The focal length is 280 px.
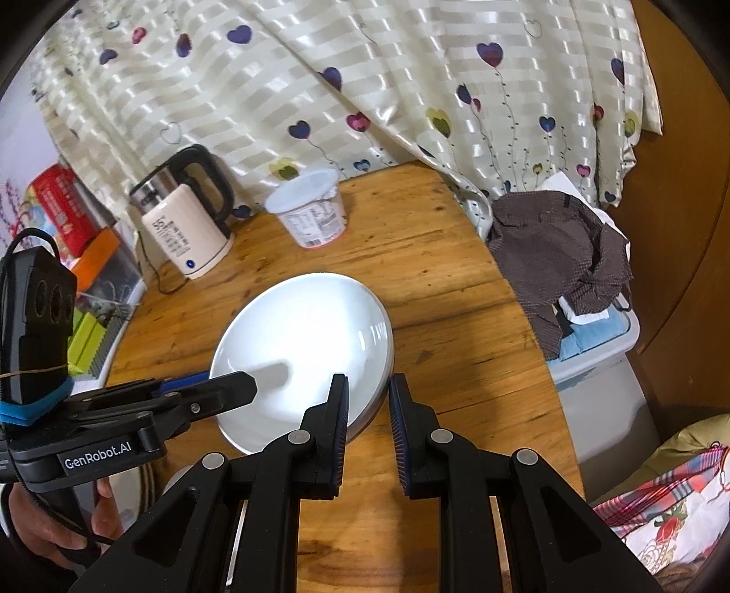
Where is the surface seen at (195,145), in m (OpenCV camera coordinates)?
(-0.309, -0.301, 0.379)

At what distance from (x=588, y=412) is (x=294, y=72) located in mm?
1227

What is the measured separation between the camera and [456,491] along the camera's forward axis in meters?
0.06

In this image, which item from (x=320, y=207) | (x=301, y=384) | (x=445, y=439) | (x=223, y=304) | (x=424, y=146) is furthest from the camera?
(x=424, y=146)

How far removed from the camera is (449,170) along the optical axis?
1.566 feet

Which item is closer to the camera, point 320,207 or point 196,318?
point 320,207

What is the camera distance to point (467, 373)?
0.754 ft

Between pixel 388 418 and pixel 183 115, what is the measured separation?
0.65 metres

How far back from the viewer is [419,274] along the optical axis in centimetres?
32.1

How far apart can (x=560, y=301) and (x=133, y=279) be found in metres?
1.20

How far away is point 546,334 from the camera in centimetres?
49.8

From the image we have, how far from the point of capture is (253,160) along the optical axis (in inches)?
20.18

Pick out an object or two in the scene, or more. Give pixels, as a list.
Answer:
- plastic bin (606,410)

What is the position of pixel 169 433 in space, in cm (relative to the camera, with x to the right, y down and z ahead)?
(-8.4, 5.3, 9.1)

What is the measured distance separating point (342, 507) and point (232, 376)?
0.15 m

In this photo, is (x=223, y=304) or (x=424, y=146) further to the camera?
(x=424, y=146)

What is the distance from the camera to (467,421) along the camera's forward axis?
20.4 centimetres

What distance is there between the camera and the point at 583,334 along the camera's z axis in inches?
19.17
